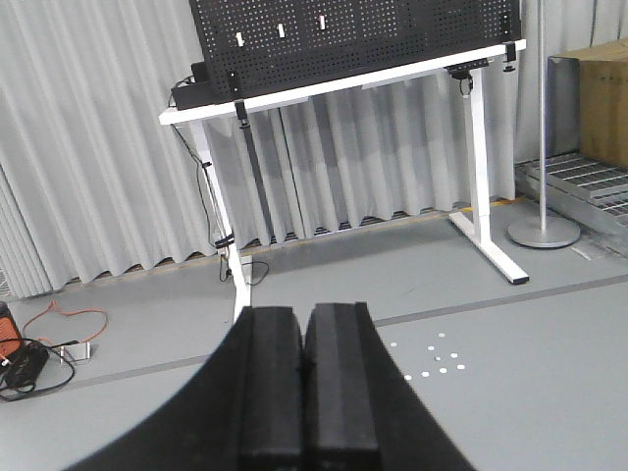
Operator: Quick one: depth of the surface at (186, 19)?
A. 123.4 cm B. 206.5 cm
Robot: B
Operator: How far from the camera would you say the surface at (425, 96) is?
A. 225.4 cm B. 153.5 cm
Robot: A
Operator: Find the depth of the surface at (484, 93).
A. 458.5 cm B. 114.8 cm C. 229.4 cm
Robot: C
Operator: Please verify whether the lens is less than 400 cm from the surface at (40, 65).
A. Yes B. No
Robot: A
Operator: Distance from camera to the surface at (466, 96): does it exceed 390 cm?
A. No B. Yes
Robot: A
